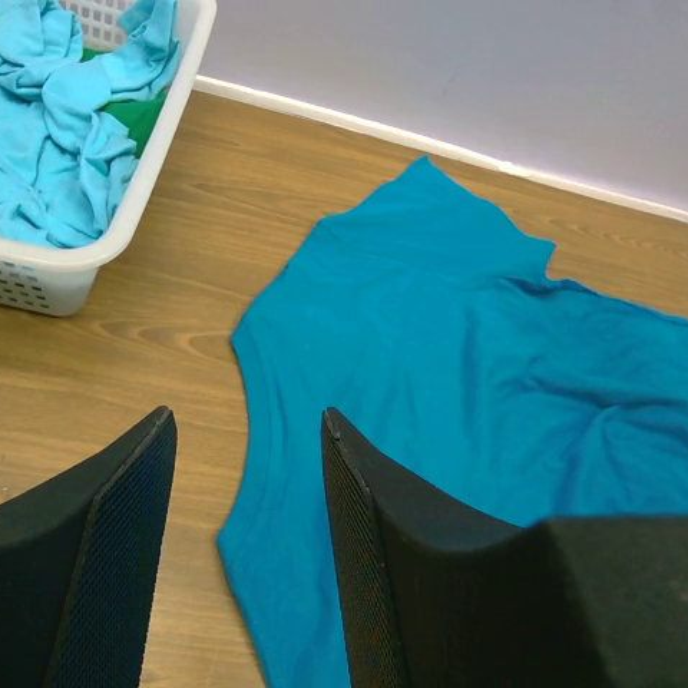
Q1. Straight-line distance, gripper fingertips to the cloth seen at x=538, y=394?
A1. 37.9 cm

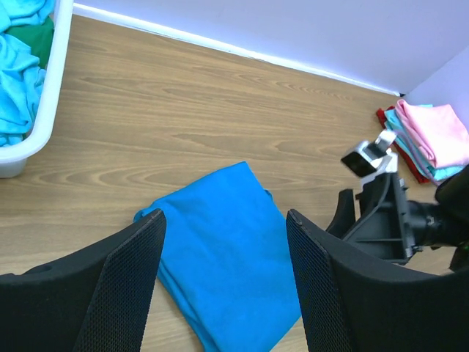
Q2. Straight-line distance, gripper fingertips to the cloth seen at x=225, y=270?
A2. 22.3 cm

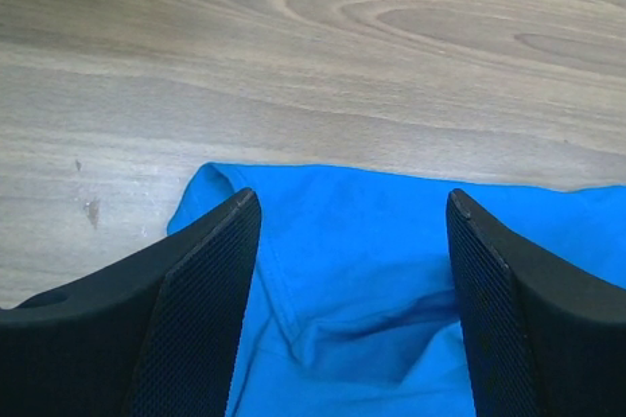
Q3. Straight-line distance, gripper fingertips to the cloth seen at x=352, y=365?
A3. 16.1 cm

